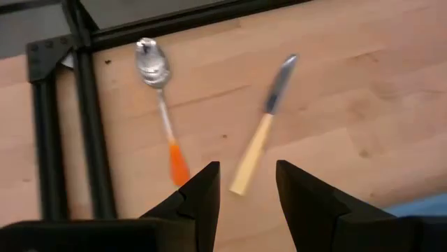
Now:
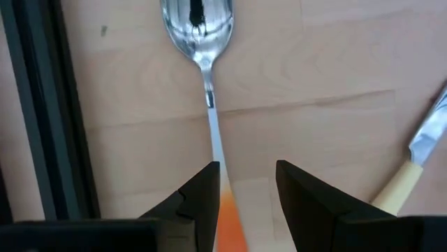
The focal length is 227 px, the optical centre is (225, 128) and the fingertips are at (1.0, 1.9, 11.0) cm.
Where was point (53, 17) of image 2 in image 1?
[92, 78]
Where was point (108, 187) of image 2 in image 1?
[117, 150]
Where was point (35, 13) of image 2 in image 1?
[86, 78]
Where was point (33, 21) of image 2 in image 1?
[85, 81]
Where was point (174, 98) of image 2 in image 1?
[145, 104]
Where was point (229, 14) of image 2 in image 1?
[164, 61]
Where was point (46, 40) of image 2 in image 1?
[89, 87]
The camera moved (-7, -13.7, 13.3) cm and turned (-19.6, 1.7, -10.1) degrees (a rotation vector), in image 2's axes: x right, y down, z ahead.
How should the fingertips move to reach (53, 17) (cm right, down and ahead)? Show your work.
Same point in image 1: (92, 78)
Lens distortion: small
With the camera's turn undone = (92, 78) rotated by (19.6, -1.7, 10.1) degrees = (79, -46)
Disparity in y = -46 - 17 = -63 px
Pixels from centre = -46 - 128 = -174 px
Depth = (focal length * move down - pixels from centre * move ahead) / disparity = (227 * (-13.7) - (-174) * 13.3) / (-63) = (-3109.9 - (-2314.2)) / (-63) = -795.7 / (-63) = 12.6 cm
Right of the camera ≈ -9.7 cm
Down from the camera ≈ -6.3 cm
Offset = (right, down, depth) - fingertips = (-9.7, -6.3, 12.6) - (1.0, 1.9, 11.0) = (-10.7, -8.2, 1.6) cm
Between the fingers? no
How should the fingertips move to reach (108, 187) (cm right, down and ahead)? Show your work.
Same point in image 1: (117, 150)
Lens distortion: small
With the camera's turn undone = (117, 150) rotated by (19.6, -1.7, 10.1) degrees = (109, 50)
Disparity in y = 50 - 187 = -137 px
Pixels from centre = 50 - 128 = -78 px
Depth = (focal length * move down - pixels from centre * move ahead) / disparity = (227 * (-13.7) - (-78) * 13.3) / (-137) = (-3109.9 - (-1037.4)) / (-137) = -2072.5 / (-137) = 15.1 cm
Right of the camera = (x - centre x) * depth / focal length = (108 - 225) * 15.1 / 227 = -7.8 cm
Down from the camera = (y - centre y) * depth / focal length = (187 - 128) * 15.1 / 227 = 3.9 cm
Offset = (right, down, depth) - fingertips = (-7.8, 3.9, 15.1) - (1.0, 1.9, 11.0) = (-8.8, 2.0, 4.1) cm
Between the fingers? no
